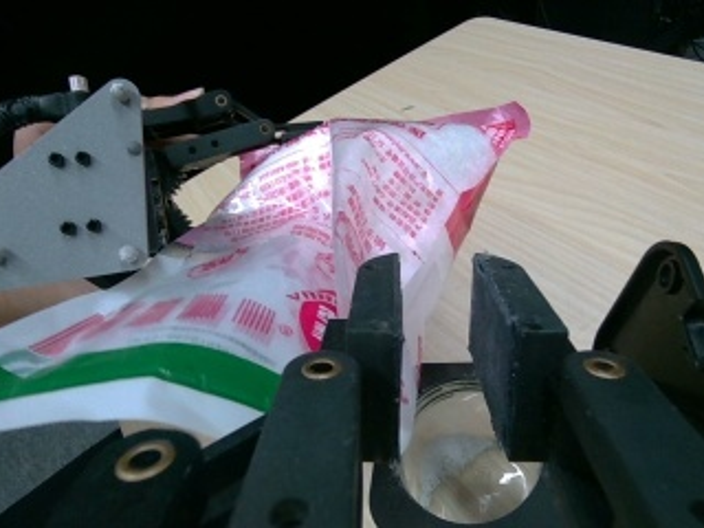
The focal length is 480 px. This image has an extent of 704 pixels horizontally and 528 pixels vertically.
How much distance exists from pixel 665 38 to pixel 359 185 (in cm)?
182.0

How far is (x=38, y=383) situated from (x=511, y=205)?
1.127 feet

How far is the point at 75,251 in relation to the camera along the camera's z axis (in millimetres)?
153

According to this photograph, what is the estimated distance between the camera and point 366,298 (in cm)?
8.6

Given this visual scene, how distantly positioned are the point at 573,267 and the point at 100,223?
0.936ft

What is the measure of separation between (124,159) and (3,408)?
85mm

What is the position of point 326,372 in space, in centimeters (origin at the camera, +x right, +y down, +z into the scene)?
(-0.4, 1.6, 7.2)

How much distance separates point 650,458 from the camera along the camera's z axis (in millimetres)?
50

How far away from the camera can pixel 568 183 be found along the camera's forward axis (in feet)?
1.24

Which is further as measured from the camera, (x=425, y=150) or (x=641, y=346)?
(x=425, y=150)

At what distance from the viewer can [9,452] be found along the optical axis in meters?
1.16

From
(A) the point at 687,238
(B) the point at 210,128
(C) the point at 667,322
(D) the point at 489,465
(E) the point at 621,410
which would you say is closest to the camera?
(E) the point at 621,410

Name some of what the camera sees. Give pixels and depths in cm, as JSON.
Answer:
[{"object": "jar", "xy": [458, 467], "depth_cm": 25.1}]

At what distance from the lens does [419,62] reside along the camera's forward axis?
1.947ft

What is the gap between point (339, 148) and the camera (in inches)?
6.94

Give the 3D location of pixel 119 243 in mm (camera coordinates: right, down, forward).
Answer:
(-73, -7, 158)

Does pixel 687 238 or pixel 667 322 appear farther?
pixel 687 238

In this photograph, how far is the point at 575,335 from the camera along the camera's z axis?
0.938ft
